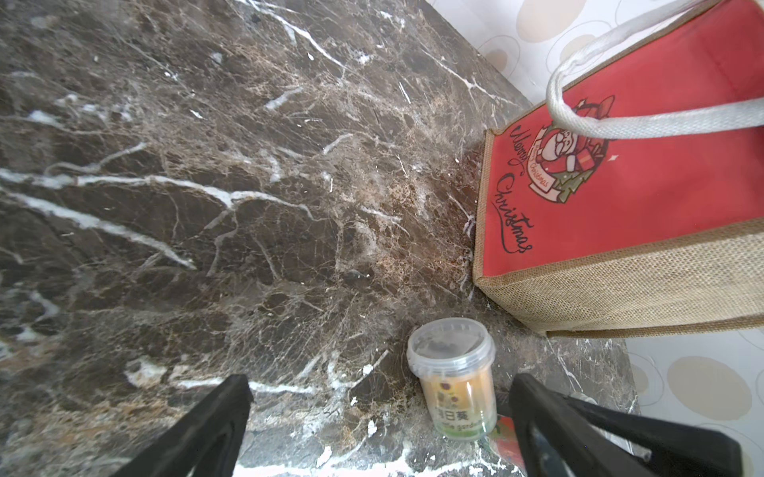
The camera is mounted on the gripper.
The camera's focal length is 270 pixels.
**Question:** In which lateral direction, left or right, does the white handle @ x=627, y=126 sit relative to the gripper?
a) right
b) left
**Answer:** a) right

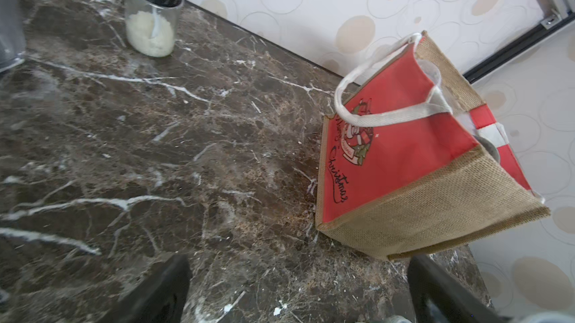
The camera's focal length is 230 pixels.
**Question:** In which lateral direction, left or right, does the white handle @ x=435, y=104 sit relative to the gripper?
a) left
b) right
**Answer:** b) right

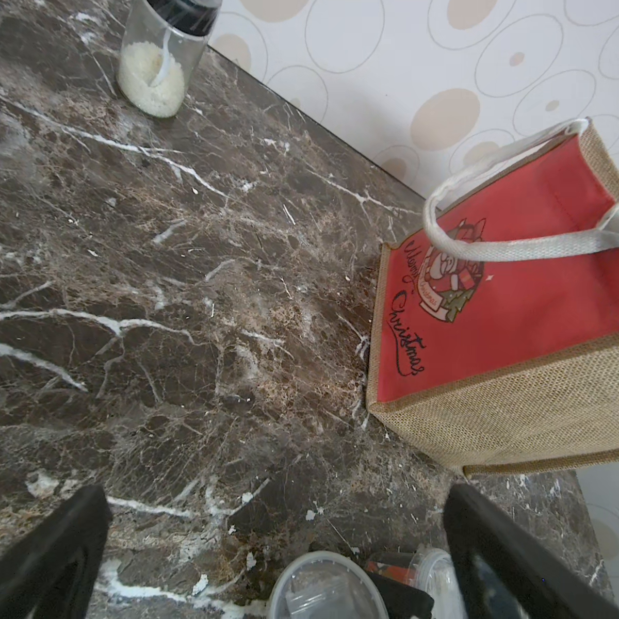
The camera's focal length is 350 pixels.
**Question:** In which lateral direction, left or right, does the bag @ x=549, y=359 sit relative to the gripper?
a) right
b) left
**Answer:** a) right

